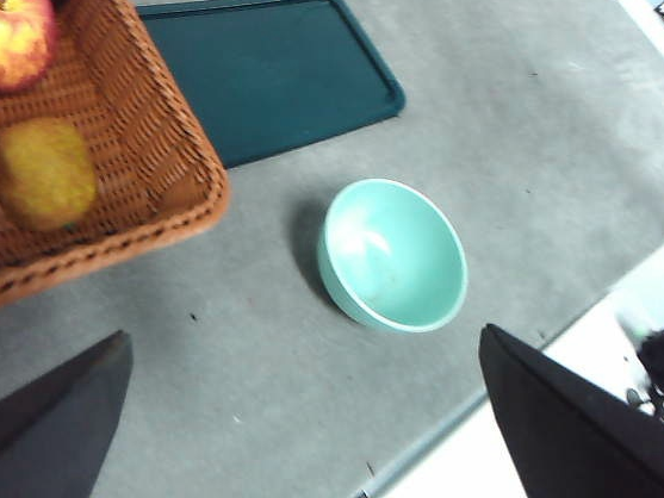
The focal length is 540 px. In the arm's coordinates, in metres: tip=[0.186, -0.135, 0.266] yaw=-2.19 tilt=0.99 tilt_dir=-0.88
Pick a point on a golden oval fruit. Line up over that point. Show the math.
Golden oval fruit: pixel (45, 174)
Where the gripper would land: (153, 483)
Error right in the picture ≈ -0.093 m
Error up in the picture ≈ 0.147 m
Picture right, in the arm's axes = (cos(yaw), sin(yaw)) = (cos(-2.19), sin(-2.19)) = (-0.580, -0.814)
Picture up, in the arm's axes = (-sin(yaw), cos(yaw)) = (0.814, -0.580)
Move = error right × picture right + error up × picture up = -0.093 × (-0.580, -0.814) + 0.147 × (0.814, -0.580) = (0.174, -0.010) m
Target = tip + move = (0.186, -0.135) + (0.174, -0.010) = (0.360, -0.145) m
Distance to move = √(0.174² + (-0.010)²) = 0.174 m
Lined up already (within 0.02 m)? 0.174 ≥ 0.02, so no
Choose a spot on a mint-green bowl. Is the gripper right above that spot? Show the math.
Mint-green bowl: pixel (395, 255)
Where the gripper would land: (153, 483)
Error right in the picture ≈ 0.171 m
Error up in the picture ≈ 0.177 m
Picture right, in the arm's axes = (cos(yaw), sin(yaw)) = (cos(-2.19), sin(-2.19)) = (-0.580, -0.814)
Picture up, in the arm's axes = (-sin(yaw), cos(yaw)) = (0.814, -0.580)
Move = error right × picture right + error up × picture up = 0.171 × (-0.580, -0.814) + 0.177 × (0.814, -0.580) = (0.045, -0.242) m
Target = tip + move = (0.186, -0.135) + (0.045, -0.242) = (0.231, -0.377) m
Distance to move = √(0.045² + (-0.242)²) = 0.246 m
Lined up (within 0.02 m)? 0.246 ≥ 0.02, so no
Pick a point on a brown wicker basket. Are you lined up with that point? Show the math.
Brown wicker basket: pixel (150, 117)
Where the gripper would land: (153, 483)
Error right in the picture ≈ -0.043 m
Error up in the picture ≈ 0.220 m
Picture right, in the arm's axes = (cos(yaw), sin(yaw)) = (cos(-2.19), sin(-2.19)) = (-0.580, -0.814)
Picture up, in the arm's axes = (-sin(yaw), cos(yaw)) = (0.814, -0.580)
Move = error right × picture right + error up × picture up = -0.043 × (-0.580, -0.814) + 0.220 × (0.814, -0.580) = (0.204, -0.093) m
Target = tip + move = (0.186, -0.135) + (0.204, -0.093) = (0.390, -0.228) m
Distance to move = √(0.204² + (-0.093)²) = 0.224 m
Lined up (within 0.02 m)? 0.224 ≥ 0.02, so no
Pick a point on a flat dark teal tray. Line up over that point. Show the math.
Flat dark teal tray: pixel (264, 69)
Where the gripper would land: (153, 483)
Error right in the picture ≈ 0.044 m
Error up in the picture ≈ 0.340 m
Picture right, in the arm's axes = (cos(yaw), sin(yaw)) = (cos(-2.19), sin(-2.19)) = (-0.580, -0.814)
Picture up, in the arm's axes = (-sin(yaw), cos(yaw)) = (0.814, -0.580)
Move = error right × picture right + error up × picture up = 0.044 × (-0.580, -0.814) + 0.340 × (0.814, -0.580) = (0.251, -0.233) m
Target = tip + move = (0.186, -0.135) + (0.251, -0.233) = (0.437, -0.368) m
Distance to move = √(0.251² + (-0.233)²) = 0.342 m
Lined up already (within 0.02 m)? 0.342 ≥ 0.02, so no
